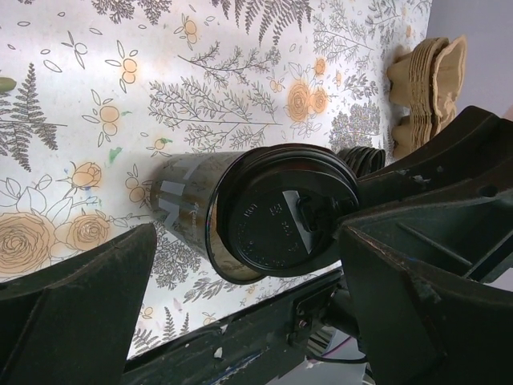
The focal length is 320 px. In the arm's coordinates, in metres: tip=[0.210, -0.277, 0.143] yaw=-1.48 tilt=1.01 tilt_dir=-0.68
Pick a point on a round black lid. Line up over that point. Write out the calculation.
Round black lid: pixel (285, 200)
Spot straight below the gripper: (205, 220)
Error right in the image ≈ 0.033 m
Error up in the image ≈ 0.010 m
Image right, in the arm's axes = (cos(yaw), sin(yaw)) = (cos(-1.48), sin(-1.48)) = (0.091, -0.996)
Image up, in the arm's axes = (-sin(yaw), cos(yaw)) = (0.996, 0.091)
Move = error right × image right + error up × image up = 0.033 × (0.091, -0.996) + 0.010 × (0.996, 0.091) = (0.013, -0.032) m
Goal = tip + move = (0.210, -0.277) + (0.013, -0.032) = (0.223, -0.309) m
Distance to move = √(0.013² + (-0.032)²) = 0.035 m
Lined up before moving (within 0.02 m)? 0.035 ≥ 0.02, so no
